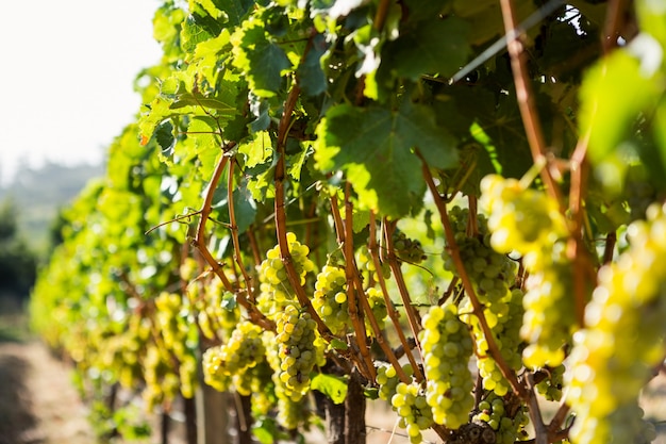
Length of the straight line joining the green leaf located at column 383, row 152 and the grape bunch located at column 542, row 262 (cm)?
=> 25.0
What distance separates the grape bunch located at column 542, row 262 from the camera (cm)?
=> 93.6
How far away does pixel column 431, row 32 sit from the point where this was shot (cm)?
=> 110.7
